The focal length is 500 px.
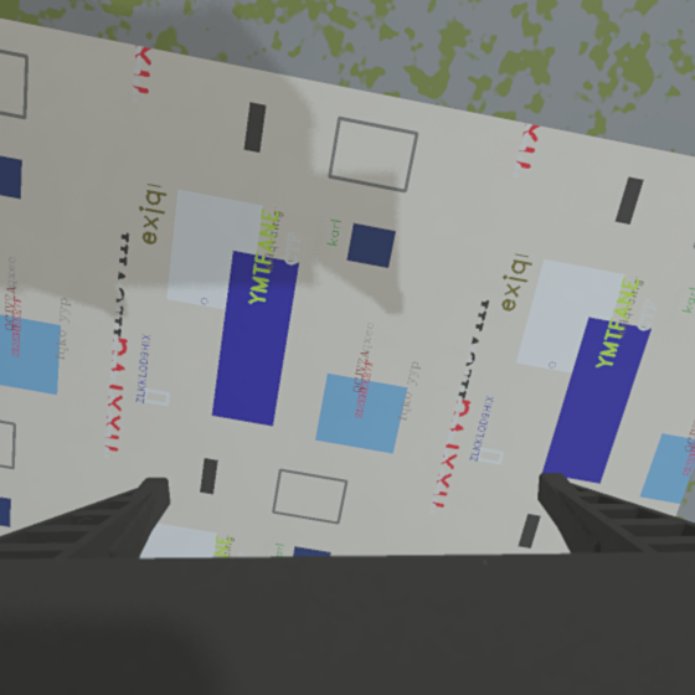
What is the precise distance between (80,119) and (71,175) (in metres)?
0.019

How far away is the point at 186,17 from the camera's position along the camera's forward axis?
168mm

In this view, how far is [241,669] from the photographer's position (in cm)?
4.1

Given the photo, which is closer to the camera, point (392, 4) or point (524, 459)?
point (392, 4)

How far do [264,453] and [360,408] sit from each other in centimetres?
4.3

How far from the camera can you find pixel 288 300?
189 mm

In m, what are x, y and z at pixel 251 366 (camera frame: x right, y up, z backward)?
(-0.037, -0.007, -0.195)

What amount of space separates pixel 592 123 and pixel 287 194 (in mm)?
109

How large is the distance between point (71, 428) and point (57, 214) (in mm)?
84

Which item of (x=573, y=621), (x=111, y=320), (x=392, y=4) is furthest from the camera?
(x=111, y=320)

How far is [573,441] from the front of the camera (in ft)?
0.660

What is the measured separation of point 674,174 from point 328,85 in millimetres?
126

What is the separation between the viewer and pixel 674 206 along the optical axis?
18.0cm

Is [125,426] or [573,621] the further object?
[125,426]

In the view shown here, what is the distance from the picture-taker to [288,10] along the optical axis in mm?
167

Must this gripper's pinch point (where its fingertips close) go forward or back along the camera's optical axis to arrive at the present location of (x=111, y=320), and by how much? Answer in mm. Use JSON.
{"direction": "forward", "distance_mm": 64}

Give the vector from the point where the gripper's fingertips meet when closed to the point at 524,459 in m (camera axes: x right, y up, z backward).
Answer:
(0.070, -0.010, -0.076)

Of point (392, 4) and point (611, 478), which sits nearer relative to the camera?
point (392, 4)

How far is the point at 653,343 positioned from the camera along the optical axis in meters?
0.192

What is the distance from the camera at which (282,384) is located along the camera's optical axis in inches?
7.75

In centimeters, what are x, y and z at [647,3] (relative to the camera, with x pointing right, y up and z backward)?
(9.9, 11.4, -16.6)

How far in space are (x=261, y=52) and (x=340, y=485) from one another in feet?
0.536

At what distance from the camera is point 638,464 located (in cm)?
20.3

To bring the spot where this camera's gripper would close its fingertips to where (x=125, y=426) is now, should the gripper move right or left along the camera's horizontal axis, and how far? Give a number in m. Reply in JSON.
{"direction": "left", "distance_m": 0.091}

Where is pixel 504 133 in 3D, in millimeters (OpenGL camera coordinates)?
(55, 75, -175)

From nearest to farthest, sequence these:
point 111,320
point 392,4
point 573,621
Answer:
point 573,621, point 392,4, point 111,320

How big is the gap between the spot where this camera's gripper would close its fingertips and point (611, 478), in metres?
0.133
